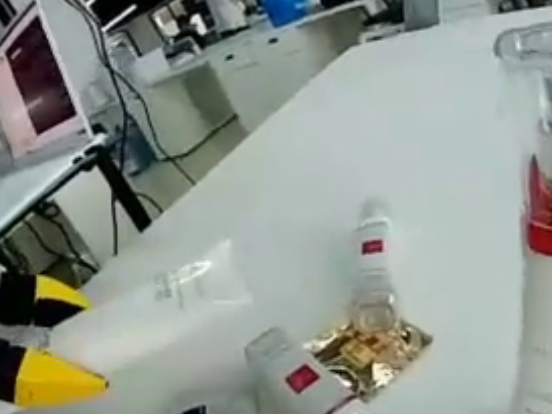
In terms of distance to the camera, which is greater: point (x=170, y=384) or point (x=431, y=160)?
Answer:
point (x=431, y=160)
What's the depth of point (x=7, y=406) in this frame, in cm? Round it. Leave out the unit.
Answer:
17
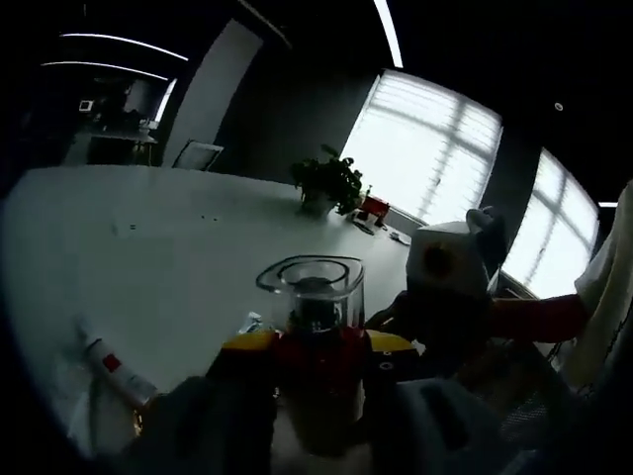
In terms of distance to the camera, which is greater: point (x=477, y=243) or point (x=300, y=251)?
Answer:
point (x=300, y=251)
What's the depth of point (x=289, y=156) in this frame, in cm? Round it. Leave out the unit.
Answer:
265
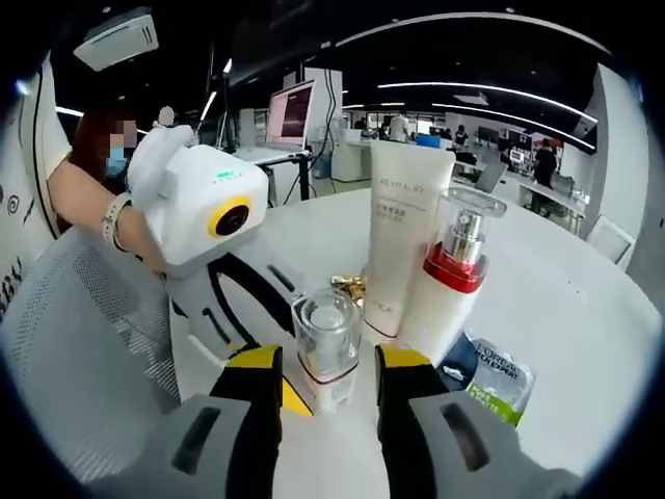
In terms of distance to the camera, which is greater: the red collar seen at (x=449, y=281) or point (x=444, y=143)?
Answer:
point (x=444, y=143)
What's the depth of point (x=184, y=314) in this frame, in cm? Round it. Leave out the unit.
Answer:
11
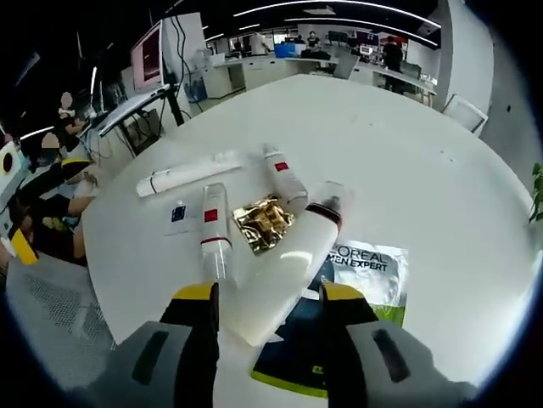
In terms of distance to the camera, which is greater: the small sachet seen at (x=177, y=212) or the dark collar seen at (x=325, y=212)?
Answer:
small sachet
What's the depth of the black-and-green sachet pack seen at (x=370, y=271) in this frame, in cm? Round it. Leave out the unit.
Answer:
14
